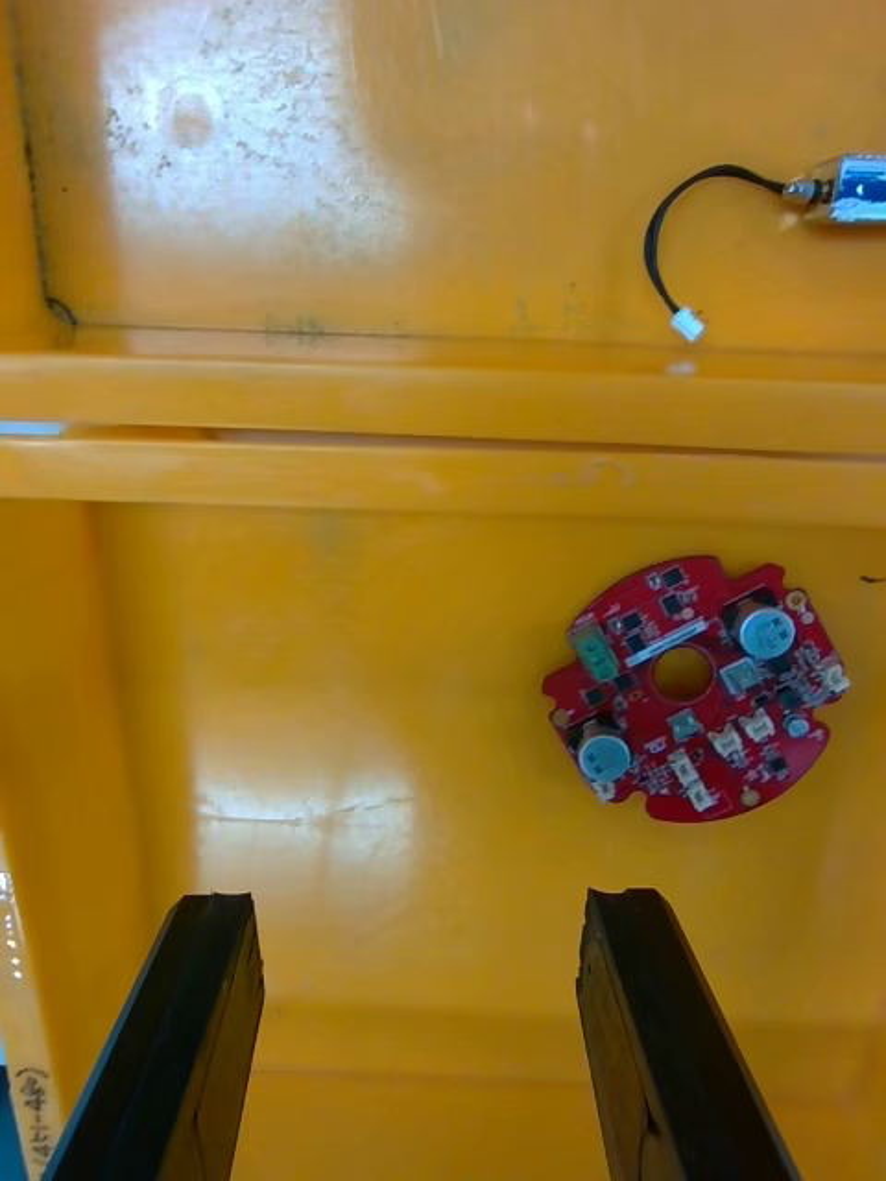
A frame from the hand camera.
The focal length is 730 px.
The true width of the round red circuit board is 0.090 metres.
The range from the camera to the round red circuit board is 0.244 metres.
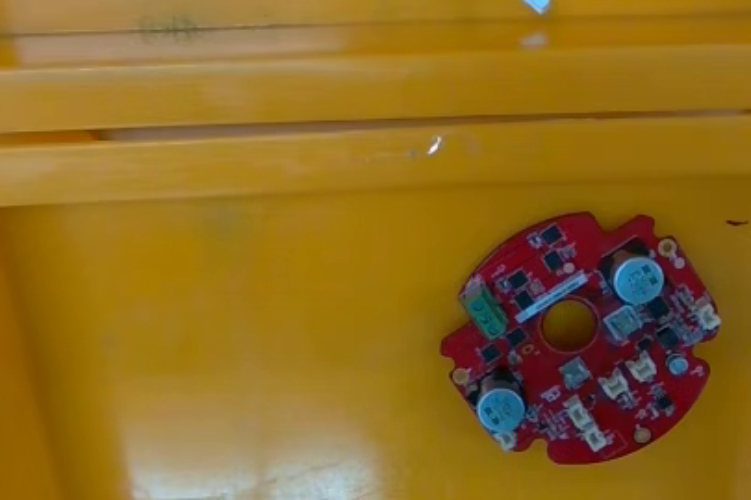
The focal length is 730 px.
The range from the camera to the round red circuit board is 0.262 metres.
